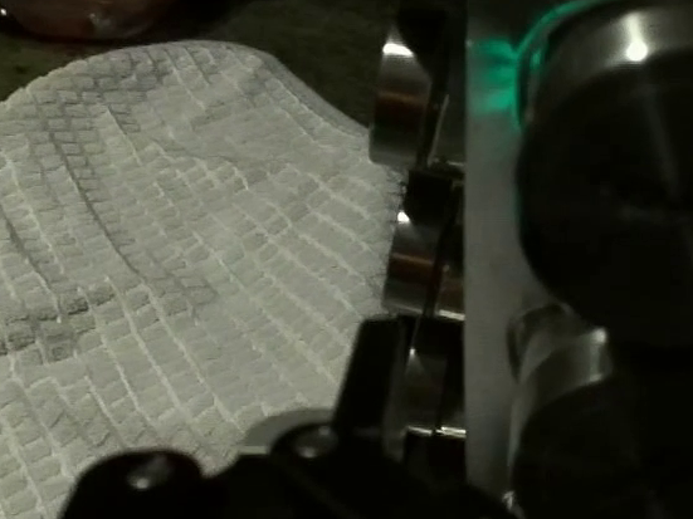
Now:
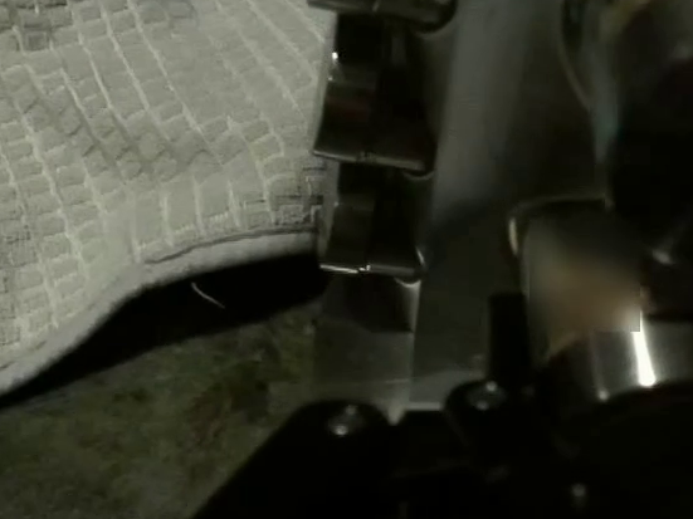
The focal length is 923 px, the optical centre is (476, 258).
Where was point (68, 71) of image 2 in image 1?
[93, 377]
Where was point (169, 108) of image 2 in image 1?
[200, 401]
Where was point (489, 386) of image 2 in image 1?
on the gripper
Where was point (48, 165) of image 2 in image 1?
hidden
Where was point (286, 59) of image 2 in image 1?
[315, 331]
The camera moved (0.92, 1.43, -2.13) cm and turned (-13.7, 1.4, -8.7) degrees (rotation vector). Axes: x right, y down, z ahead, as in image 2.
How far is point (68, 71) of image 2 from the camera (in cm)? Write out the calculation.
Match in image 1: (93, 377)
Lens distortion: small
Corrected for the turn = (93, 377) rotated by (13.7, -1.4, 8.7) degrees = (67, 94)
Parallax in y = 94 - 71 = 23 px
Pixels from centre = 94 - 258 = -164 px
Depth = (focal length · move down - pixels from centre · move ahead) / parallax = (923 · 1.43 - (-164) · (-2.13)) / 23 = (1319.89 - 349.32) / 23 = 970.57 / 23 = 42.2 cm
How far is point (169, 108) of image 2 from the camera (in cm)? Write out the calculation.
Match in image 1: (200, 401)
Lens distortion: small
Corrected for the turn = (200, 401) rotated by (13.7, -1.4, 8.7) degrees = (174, 135)
Parallax in y = 135 - 108 = 27 px
Pixels from centre = 135 - 258 = -123 px
Depth = (focal length · move down - pixels from centre · move ahead) / parallax = (923 · 1.43 - (-123) · (-2.13)) / 27 = (1319.89 - 261.99) / 27 = 1057.9 / 27 = 39.2 cm
